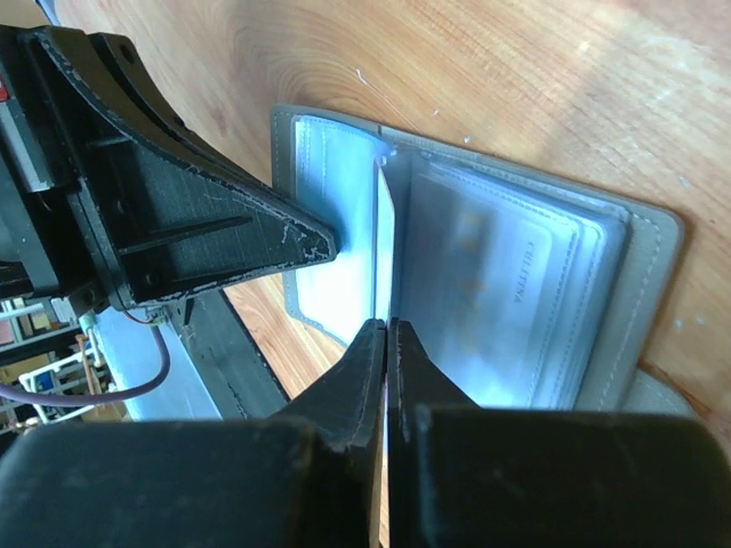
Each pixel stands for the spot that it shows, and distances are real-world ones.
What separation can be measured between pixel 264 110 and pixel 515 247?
0.15 meters

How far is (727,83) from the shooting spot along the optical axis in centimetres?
9.2

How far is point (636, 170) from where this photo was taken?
110mm

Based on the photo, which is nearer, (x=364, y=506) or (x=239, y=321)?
(x=364, y=506)

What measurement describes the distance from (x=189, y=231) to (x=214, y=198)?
1.6cm

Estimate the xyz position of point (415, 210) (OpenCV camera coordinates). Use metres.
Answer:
(0.017, -0.021, 0.163)

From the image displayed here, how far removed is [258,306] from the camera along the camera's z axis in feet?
0.99

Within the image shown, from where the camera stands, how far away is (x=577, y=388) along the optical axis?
0.13 metres

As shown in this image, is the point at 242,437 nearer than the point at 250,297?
Yes

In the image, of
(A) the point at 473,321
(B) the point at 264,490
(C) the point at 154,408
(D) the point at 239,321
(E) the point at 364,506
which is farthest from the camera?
(C) the point at 154,408

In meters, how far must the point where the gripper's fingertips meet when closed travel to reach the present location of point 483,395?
0.04

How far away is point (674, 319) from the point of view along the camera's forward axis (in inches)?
4.41

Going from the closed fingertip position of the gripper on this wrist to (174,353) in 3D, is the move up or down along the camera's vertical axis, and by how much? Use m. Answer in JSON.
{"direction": "down", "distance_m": 0.057}

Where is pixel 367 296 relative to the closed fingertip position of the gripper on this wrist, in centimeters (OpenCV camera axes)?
(0.1, -0.8, 4.4)

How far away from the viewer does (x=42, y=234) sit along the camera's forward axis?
0.17 meters

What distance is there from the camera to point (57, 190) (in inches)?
6.95

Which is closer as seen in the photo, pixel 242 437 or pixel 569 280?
pixel 242 437

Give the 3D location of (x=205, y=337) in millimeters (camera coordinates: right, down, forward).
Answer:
(-124, 49, 385)

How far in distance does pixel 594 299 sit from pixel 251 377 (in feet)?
0.86

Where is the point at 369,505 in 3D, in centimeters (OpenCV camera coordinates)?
(0.1, 2.8, 6.0)

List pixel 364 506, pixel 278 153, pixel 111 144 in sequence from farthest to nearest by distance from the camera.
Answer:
pixel 278 153 → pixel 111 144 → pixel 364 506

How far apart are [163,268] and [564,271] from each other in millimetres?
151

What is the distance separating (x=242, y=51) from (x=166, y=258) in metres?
0.11

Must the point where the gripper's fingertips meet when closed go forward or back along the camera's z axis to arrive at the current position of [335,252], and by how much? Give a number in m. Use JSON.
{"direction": "forward", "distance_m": 0.045}

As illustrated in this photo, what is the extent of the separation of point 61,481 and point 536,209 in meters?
0.12

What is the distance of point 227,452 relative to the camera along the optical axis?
33 millimetres

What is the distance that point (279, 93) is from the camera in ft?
0.72
